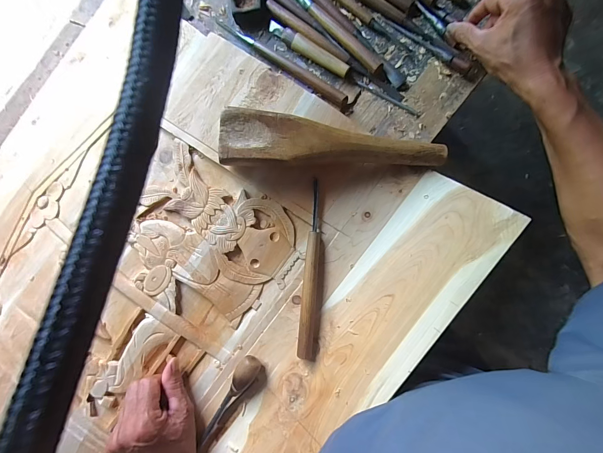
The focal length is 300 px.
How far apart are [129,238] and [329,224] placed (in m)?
0.266

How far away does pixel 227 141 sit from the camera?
1.131 feet

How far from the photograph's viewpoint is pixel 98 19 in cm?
46.6

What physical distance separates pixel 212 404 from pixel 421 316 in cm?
30.1

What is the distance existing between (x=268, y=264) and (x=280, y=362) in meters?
0.131

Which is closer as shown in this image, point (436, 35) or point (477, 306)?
point (436, 35)

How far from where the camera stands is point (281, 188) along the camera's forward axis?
39.6 cm

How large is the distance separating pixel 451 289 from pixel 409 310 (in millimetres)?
55

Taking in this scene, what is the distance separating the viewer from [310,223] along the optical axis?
15.92 inches

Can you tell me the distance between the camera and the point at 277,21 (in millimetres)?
457

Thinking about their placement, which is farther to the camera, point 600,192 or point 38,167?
point 38,167

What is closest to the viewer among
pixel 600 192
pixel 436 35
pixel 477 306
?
pixel 600 192

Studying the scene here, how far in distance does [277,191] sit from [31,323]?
38.7cm

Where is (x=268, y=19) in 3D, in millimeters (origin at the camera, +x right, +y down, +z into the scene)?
(-51, -318, 461)

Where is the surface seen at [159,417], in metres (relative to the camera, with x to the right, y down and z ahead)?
(-0.169, 0.226, 0.356)

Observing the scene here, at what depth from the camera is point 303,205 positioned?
40.1 centimetres

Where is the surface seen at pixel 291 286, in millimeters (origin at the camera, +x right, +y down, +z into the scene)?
(-13, 81, 406)

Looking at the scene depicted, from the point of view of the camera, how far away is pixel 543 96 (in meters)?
0.334

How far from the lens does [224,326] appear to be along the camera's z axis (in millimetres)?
412

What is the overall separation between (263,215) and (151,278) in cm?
17.0

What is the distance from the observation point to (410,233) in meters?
0.382

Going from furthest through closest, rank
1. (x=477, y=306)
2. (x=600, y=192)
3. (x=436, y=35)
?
1. (x=477, y=306)
2. (x=436, y=35)
3. (x=600, y=192)

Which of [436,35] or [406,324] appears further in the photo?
[436,35]
